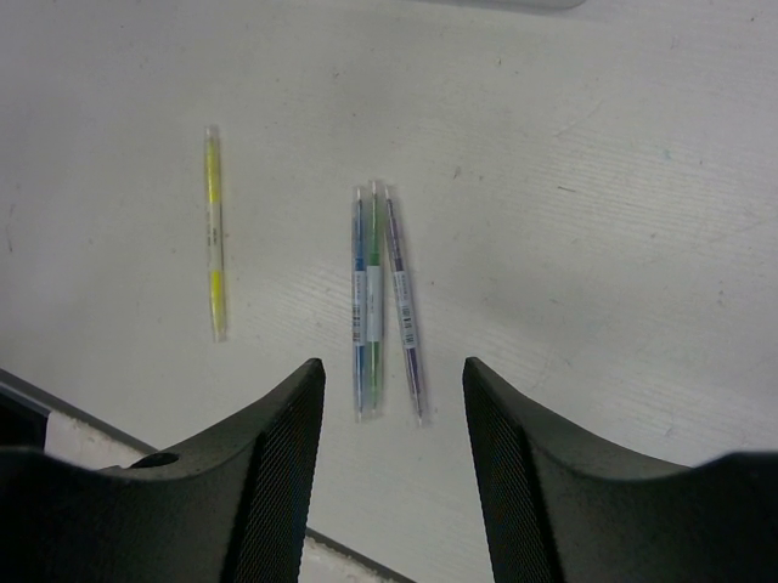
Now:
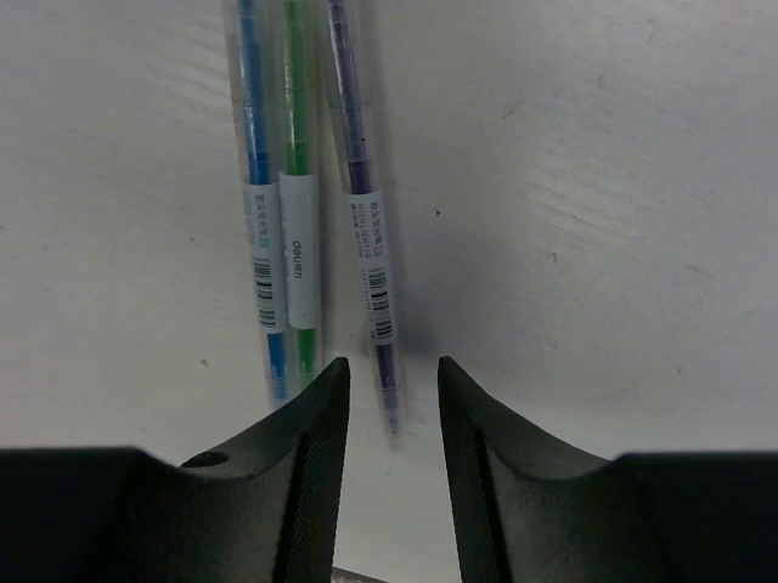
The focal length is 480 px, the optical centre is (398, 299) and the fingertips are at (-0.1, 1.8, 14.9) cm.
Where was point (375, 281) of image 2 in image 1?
[404, 312]
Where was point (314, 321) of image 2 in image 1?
[378, 337]
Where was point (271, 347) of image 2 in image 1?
[358, 354]
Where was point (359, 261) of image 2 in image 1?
[397, 303]
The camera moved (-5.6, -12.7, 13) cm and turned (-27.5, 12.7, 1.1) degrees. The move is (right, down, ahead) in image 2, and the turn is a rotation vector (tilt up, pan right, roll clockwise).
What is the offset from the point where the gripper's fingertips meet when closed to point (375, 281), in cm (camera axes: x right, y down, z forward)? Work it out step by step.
In image 1: (404, 312)
Lens distortion: small
Without the rotation = (404, 312) rotated by (27.5, -12.7, -1.1) degrees = (286, 63)
Disparity in y = 63 - 281 = -218 px
Pixels from centre = 63 - 299 = -236 px
Depth = (focal length · move down - pixels from centre · move ahead) / disparity = (480 · (-12.7) - (-236) · 13) / (-218) = (-6096 - (-3068)) / (-218) = -3028 / (-218) = 13.9 cm
Right of the camera = (x - centre x) · depth / focal length = (375 - 398) · 13.9 / 480 = -0.7 cm
Down from the camera = (y - centre y) · depth / focal length = (281 - 299) · 13.9 / 480 = -0.5 cm
From the fingertips = (right, down, depth) - fingertips = (-0.7, -0.5, 13.9) - (-0.1, 1.8, 14.9) = (-0.6, -2.3, -1.0) cm
Between the fingers? no
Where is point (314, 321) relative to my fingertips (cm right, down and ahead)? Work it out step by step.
In image 1: (378, 337)
Lens distortion: small
Without the rotation = (378, 337) rotated by (27.5, -12.7, -1.1) degrees = (258, 93)
Disparity in y = 93 - 321 = -228 px
Pixels from centre = 93 - 299 = -206 px
Depth = (focal length · move down - pixels from centre · move ahead) / disparity = (480 · (-12.7) - (-206) · 13) / (-228) = (-6096 - (-2678)) / (-228) = -3418 / (-228) = 15.0 cm
Right of the camera = (x - centre x) · depth / focal length = (314 - 398) · 15.0 / 480 = -2.6 cm
Down from the camera = (y - centre y) · depth / focal length = (321 - 299) · 15.0 / 480 = 0.7 cm
From the fingertips = (right, down, depth) - fingertips = (-2.6, 0.7, 15.0) - (-0.1, 1.8, 14.9) = (-2.5, -1.1, 0.1) cm
Between the fingers? maybe
